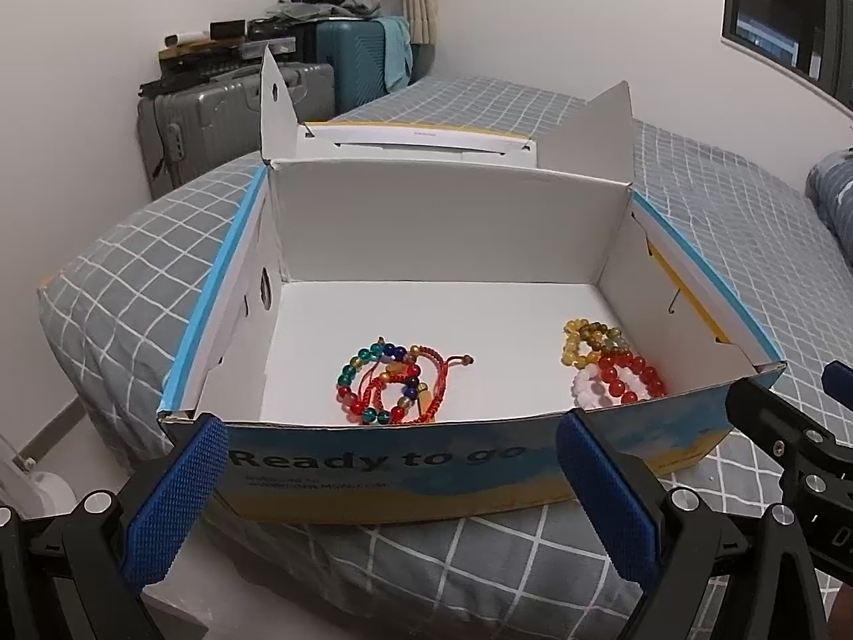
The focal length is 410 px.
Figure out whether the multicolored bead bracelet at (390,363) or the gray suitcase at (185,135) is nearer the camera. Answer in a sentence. That would be the multicolored bead bracelet.
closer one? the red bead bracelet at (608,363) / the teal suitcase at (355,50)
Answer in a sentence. The red bead bracelet is closer to the camera.
